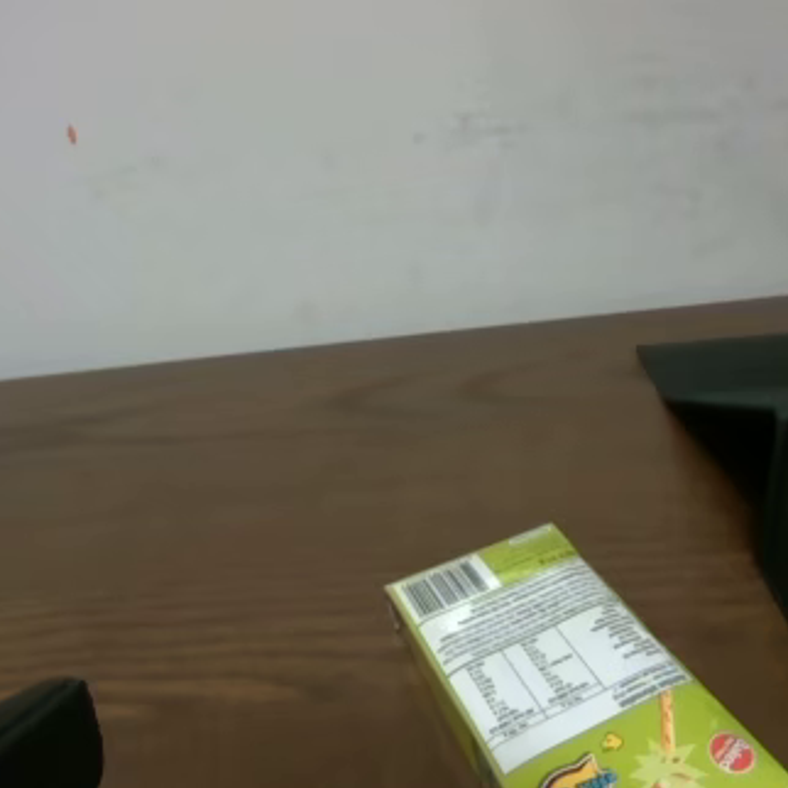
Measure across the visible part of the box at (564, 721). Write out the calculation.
Real span ~ 7.7 cm
Edge pixels: (478, 771), (673, 658)
Span in pixels = sqrt((673 - 478)**2 + (771 - 658)**2) = 225 px
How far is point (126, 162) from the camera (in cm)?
54.0
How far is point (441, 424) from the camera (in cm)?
49.6
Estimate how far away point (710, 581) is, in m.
0.355
